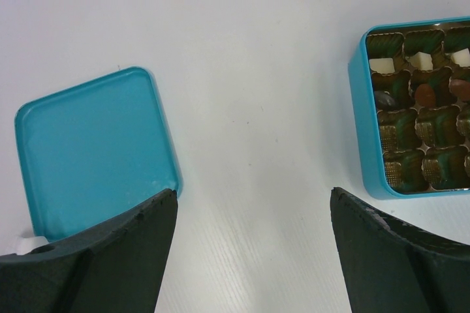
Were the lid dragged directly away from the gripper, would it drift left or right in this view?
left

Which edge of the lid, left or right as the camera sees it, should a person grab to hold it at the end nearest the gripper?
right

